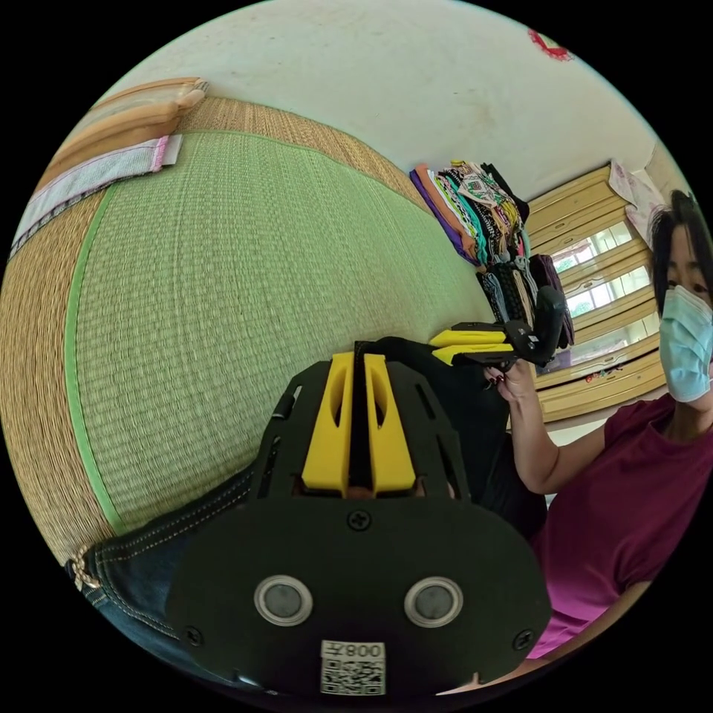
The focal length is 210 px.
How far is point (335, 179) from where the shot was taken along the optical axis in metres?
0.408

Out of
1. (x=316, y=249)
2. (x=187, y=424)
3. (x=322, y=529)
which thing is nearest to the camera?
(x=322, y=529)

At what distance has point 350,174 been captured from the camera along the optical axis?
1.544 ft

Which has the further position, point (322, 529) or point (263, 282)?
point (263, 282)

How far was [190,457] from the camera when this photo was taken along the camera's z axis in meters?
0.132

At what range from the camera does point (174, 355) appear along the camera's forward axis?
0.144m

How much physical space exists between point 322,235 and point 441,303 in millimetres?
409

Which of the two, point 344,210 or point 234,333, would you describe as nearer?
point 234,333

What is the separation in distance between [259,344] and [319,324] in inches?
3.44

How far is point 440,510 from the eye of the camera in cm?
4.8

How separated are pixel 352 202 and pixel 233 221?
1.081 feet

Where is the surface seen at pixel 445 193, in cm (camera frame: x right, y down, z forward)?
(46.3, -92.4, 85.7)

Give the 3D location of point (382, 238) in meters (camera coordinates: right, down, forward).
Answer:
(0.054, -0.306, 0.460)

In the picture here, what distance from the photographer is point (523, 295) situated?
36.24 inches

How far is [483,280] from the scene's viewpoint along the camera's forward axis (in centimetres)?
106.0

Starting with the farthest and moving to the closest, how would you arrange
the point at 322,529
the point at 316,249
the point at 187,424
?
the point at 316,249 > the point at 187,424 > the point at 322,529

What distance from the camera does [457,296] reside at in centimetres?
70.8

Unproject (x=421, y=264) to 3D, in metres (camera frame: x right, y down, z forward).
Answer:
(0.185, -0.300, 0.574)

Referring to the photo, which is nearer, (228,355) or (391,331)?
(228,355)

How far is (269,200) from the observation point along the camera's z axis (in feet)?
0.856

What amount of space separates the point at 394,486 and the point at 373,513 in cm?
1.4

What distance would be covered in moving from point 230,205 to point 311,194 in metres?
0.190

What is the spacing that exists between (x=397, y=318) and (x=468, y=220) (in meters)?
0.919
